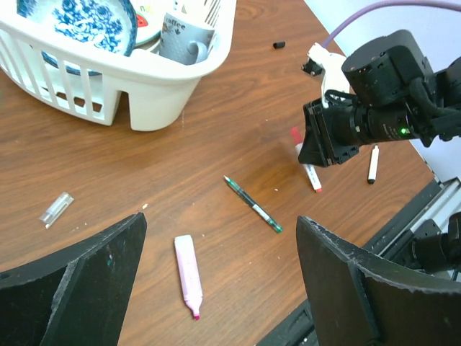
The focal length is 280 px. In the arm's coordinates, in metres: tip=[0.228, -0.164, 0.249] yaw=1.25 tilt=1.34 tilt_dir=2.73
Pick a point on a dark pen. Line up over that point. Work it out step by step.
Dark pen: pixel (252, 205)
Spot straight below the gripper: (156, 277)
Gap right in the image ≈ 0.131 m
Gap up in the image ≈ 0.113 m
Image right, in the arm's axes = (cos(yaw), sin(yaw)) = (cos(1.25), sin(1.25)) = (0.315, 0.949)
Image up, in the arm's axes = (-sin(yaw), cos(yaw)) = (-0.949, 0.315)
Move = gap right × image right + gap up × image up = 0.131 × (0.315, 0.949) + 0.113 × (-0.949, 0.315) = (-0.066, 0.160) m
Target = tip + move = (0.228, -0.164) + (-0.066, 0.160) = (0.162, -0.004) m
Length of the move = √((-0.066)² + 0.160²) = 0.173 m
Lined up to begin with (within 0.02 m)? 0.173 ≥ 0.02, so no
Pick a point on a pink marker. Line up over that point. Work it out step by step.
Pink marker: pixel (188, 276)
Spot straight below the gripper: (156, 277)
Gap right in the image ≈ 0.036 m
Gap up in the image ≈ 0.002 m
Image right, in the arm's axes = (cos(yaw), sin(yaw)) = (cos(1.25), sin(1.25)) = (0.315, 0.949)
Image up, in the arm's axes = (-sin(yaw), cos(yaw)) = (-0.949, 0.315)
Move = gap right × image right + gap up × image up = 0.036 × (0.315, 0.949) + 0.002 × (-0.949, 0.315) = (0.009, 0.035) m
Target = tip + move = (0.228, -0.164) + (0.009, 0.035) = (0.237, -0.129) m
Length of the move = √(0.009² + 0.035²) = 0.036 m
Lined up to begin with (within 0.02 m)? 0.036 ≥ 0.02, so no
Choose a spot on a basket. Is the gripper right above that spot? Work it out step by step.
Basket: pixel (166, 101)
Spot straight below the gripper: (156, 277)
Gap right in the image ≈ -0.026 m (measured parallel to the ground, though from here the point appears right of the landing spot)
Gap up in the image ≈ 0.193 m
Image right, in the arm's axes = (cos(yaw), sin(yaw)) = (cos(1.25), sin(1.25)) = (0.315, 0.949)
Image up, in the arm's axes = (-sin(yaw), cos(yaw)) = (-0.949, 0.315)
Move = gap right × image right + gap up × image up = -0.026 × (0.315, 0.949) + 0.193 × (-0.949, 0.315) = (-0.191, 0.036) m
Target = tip + move = (0.228, -0.164) + (-0.191, 0.036) = (0.037, -0.128) m
Length of the move = √((-0.191)² + 0.036²) = 0.194 m
Lined up (within 0.02 m)? 0.194 ≥ 0.02, so no
